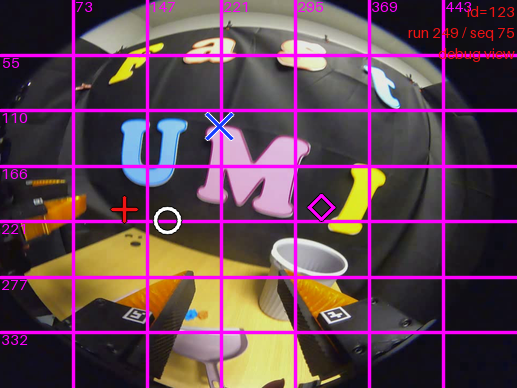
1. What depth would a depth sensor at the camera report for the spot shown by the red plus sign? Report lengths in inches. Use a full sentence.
The spot shown by the red plus sign appears at a camera distance of 23.2 in.
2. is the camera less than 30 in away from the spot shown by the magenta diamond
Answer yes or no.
Yes
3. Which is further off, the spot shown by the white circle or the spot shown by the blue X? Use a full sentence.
Of the spot shown by the white circle and the spot shown by the blue X, the one sitting further away is the spot shown by the white circle.
